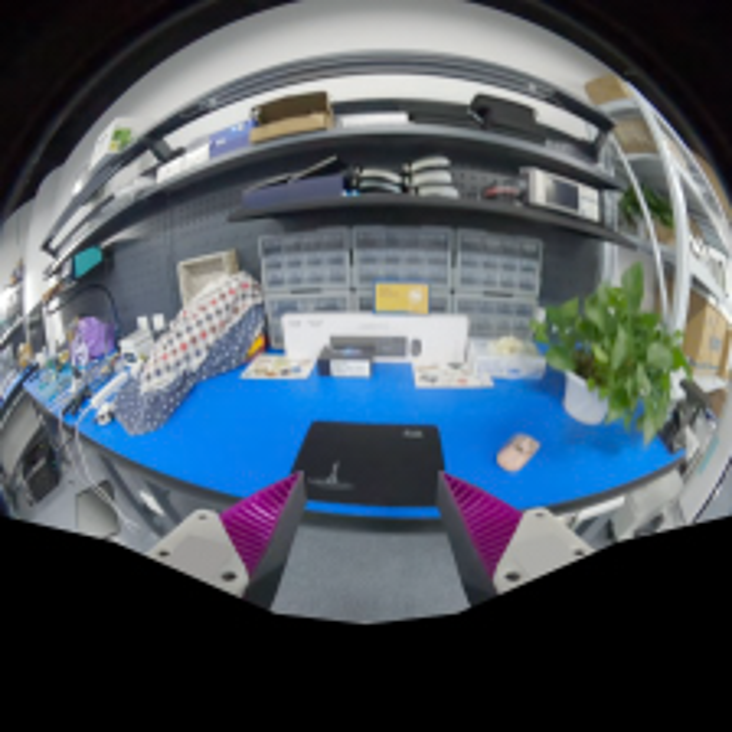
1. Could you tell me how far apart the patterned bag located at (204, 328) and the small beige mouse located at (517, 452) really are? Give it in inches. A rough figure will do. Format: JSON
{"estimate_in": 34}
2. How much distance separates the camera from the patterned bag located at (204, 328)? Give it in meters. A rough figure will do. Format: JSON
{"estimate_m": 0.75}
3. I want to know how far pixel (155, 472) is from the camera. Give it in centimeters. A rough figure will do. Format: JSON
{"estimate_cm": 44}
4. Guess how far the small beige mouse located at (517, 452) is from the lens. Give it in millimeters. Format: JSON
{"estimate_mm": 453}
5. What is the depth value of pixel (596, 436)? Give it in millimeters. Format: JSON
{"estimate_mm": 468}
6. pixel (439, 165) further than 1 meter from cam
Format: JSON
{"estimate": false}
